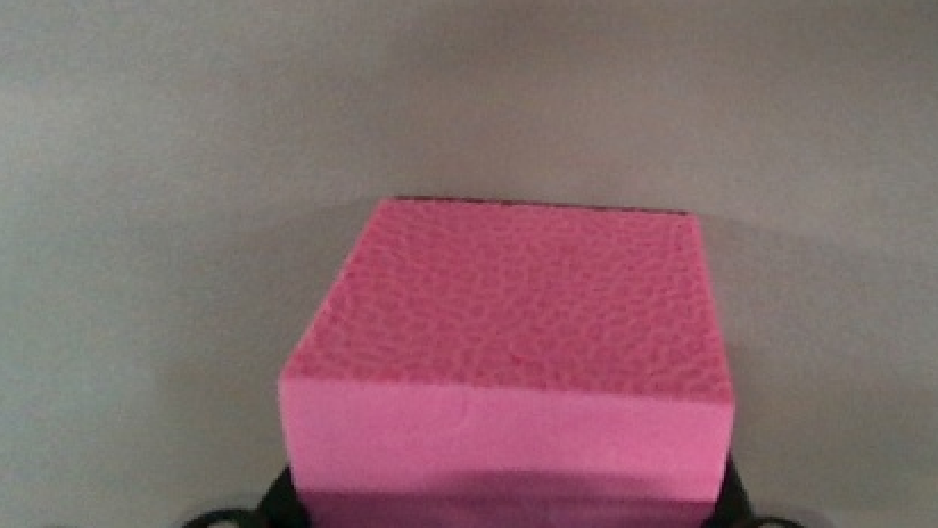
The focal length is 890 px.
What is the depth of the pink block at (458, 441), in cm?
12.0
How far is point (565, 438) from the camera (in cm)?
11.6
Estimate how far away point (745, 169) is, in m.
0.164
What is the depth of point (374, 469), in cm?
11.9
